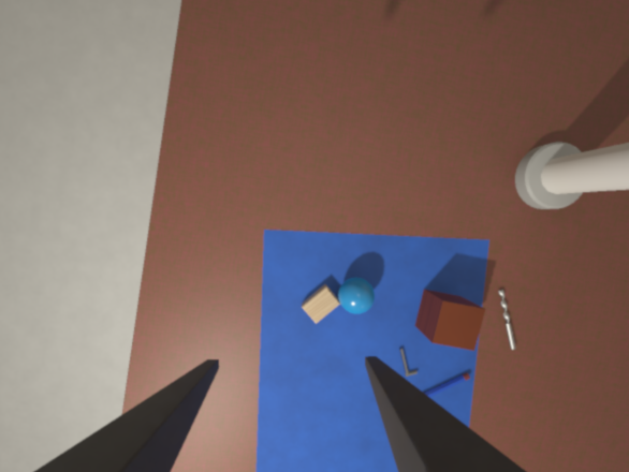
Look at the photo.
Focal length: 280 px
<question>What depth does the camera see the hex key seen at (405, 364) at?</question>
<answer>approx. 41.4 cm</answer>
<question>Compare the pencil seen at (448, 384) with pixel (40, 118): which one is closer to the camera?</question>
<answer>the pencil seen at (448, 384)</answer>
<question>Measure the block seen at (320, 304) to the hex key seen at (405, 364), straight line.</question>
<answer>approx. 16.0 cm</answer>
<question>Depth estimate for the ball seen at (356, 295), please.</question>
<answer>approx. 35.9 cm</answer>
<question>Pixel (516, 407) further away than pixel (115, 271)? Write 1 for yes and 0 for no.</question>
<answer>0</answer>
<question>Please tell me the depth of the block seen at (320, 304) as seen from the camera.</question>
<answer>approx. 38.8 cm</answer>
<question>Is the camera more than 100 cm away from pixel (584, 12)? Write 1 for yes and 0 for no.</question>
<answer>0</answer>
